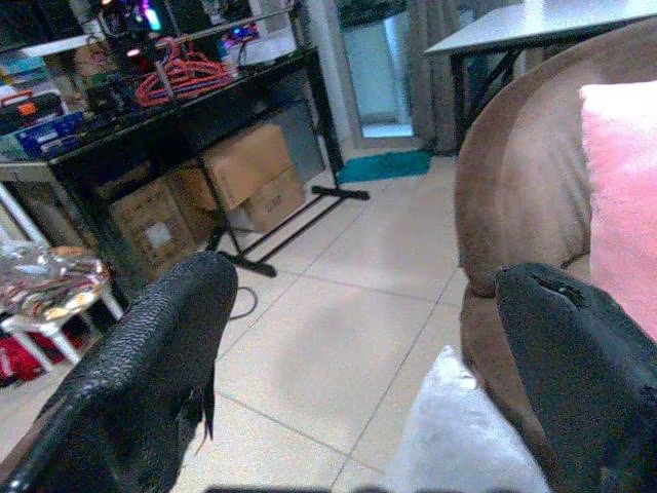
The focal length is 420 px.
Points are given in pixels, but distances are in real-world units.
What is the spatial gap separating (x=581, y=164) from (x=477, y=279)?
0.908ft

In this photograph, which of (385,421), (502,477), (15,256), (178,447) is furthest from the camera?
(15,256)

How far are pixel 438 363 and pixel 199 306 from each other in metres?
0.702

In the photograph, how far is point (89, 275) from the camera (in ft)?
4.491

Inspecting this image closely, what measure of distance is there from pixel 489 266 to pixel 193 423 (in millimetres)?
714

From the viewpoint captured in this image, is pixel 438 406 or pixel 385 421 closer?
pixel 438 406

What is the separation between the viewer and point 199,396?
0.245 feet

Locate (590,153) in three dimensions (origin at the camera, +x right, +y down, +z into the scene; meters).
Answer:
(0.297, -0.107, 0.485)

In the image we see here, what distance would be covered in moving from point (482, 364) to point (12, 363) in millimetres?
1537

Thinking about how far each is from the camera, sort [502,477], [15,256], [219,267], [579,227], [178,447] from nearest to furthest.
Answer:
[178,447], [219,267], [502,477], [579,227], [15,256]

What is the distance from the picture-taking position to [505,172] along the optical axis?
0.695 meters

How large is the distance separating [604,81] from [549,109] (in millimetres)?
117

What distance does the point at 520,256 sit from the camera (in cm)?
71.2

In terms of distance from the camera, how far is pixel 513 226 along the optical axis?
27.43 inches

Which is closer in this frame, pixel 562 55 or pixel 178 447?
pixel 178 447

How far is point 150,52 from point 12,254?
2.557 feet

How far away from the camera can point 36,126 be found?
4.865ft

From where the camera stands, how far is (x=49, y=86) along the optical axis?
1611mm

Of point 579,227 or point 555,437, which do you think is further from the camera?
point 579,227

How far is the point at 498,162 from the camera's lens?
2.302ft

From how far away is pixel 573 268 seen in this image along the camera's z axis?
78.7 cm

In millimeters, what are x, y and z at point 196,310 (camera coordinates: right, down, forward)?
(-25, 12, 76)

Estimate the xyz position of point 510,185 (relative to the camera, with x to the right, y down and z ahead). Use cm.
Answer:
(29.1, -10.0, 69.3)
